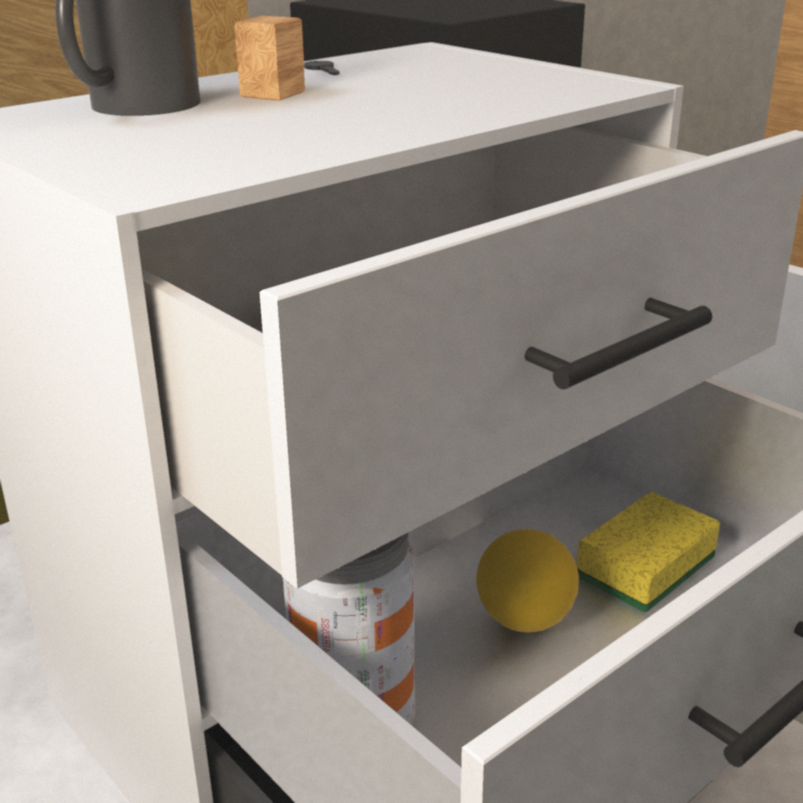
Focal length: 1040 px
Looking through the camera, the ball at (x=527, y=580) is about 64.8 cm away.
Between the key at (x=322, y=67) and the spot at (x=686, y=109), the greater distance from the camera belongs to the spot at (x=686, y=109).
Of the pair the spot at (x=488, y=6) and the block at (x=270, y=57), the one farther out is the spot at (x=488, y=6).
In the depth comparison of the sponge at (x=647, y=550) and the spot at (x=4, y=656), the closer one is the sponge at (x=647, y=550).
